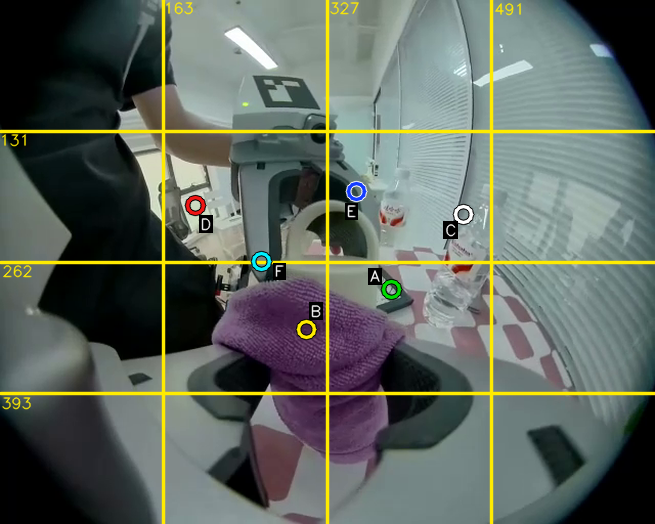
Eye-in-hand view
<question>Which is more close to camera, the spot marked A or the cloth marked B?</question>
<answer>the cloth marked B</answer>
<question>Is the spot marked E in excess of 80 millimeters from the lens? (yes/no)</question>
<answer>yes</answer>
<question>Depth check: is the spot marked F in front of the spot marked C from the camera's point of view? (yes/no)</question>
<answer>yes</answer>
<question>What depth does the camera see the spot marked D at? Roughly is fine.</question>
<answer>2130 millimeters</answer>
